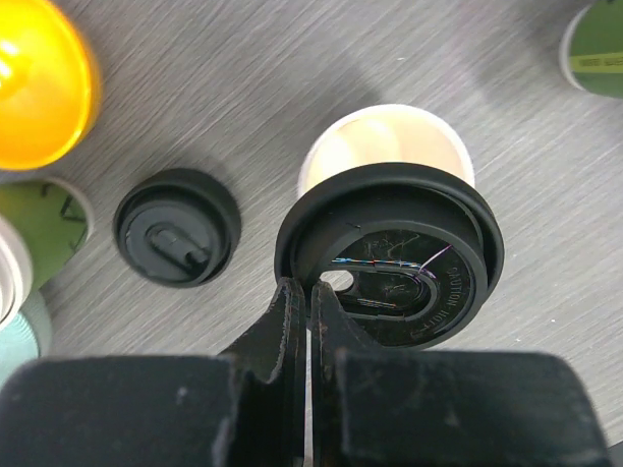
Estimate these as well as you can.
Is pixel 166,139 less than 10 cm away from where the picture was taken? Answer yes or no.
No
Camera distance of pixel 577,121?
29.6 cm
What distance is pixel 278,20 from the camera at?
27.6 cm
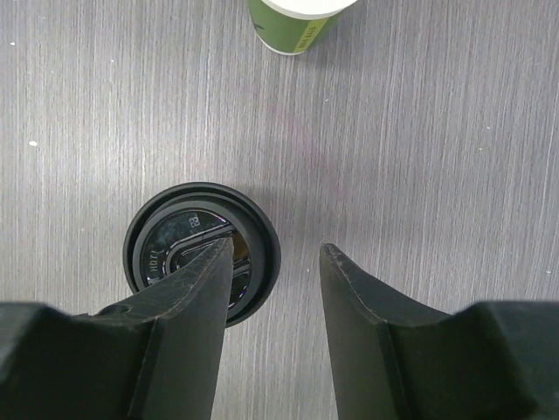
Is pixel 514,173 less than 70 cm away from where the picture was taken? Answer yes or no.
Yes
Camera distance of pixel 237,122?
29.9 cm
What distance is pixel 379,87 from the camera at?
30.7 cm
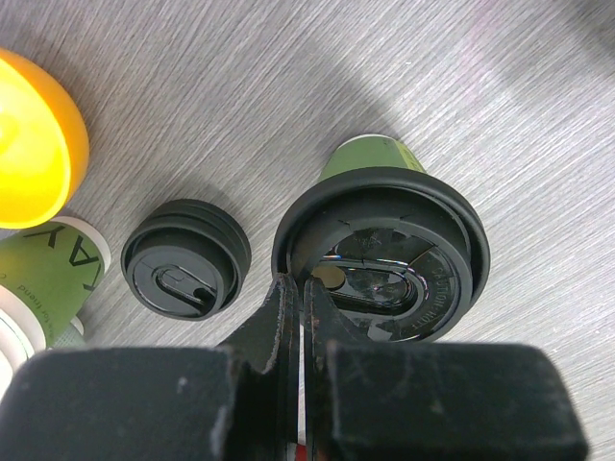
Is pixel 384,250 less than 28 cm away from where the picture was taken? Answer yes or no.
Yes
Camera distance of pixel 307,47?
22.7 cm
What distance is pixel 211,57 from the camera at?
23.5 cm
